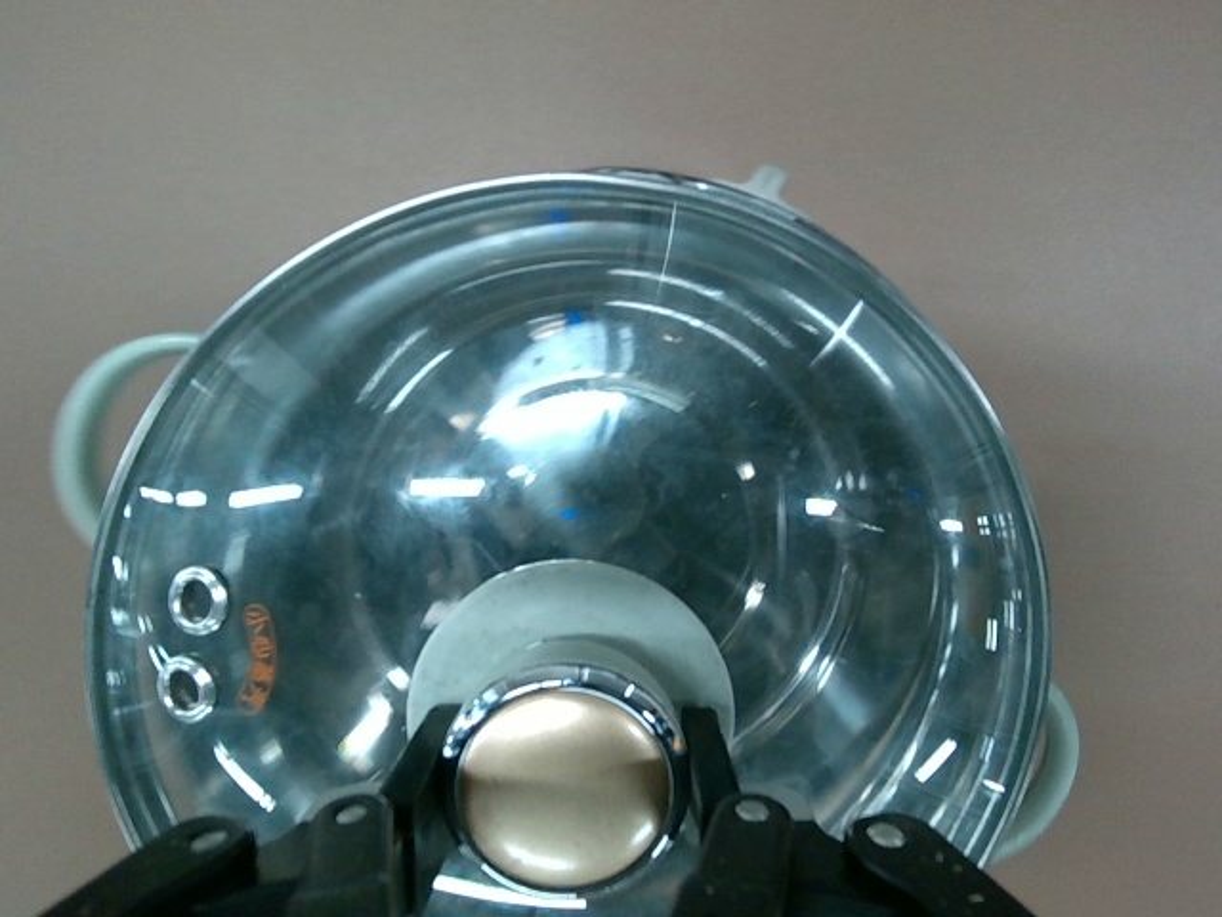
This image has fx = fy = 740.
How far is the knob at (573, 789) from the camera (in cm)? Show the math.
Actual span ≈ 3.8 cm
Edge pixels: (457, 789), (671, 789)
Span in pixels = 671 - 457 = 214 px
Depth = focal length * actual span / span in pixels = 740 * 3.8 / 214 = 13.1 cm
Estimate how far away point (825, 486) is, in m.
0.211
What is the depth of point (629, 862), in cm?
13.1
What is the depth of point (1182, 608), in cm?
34.9
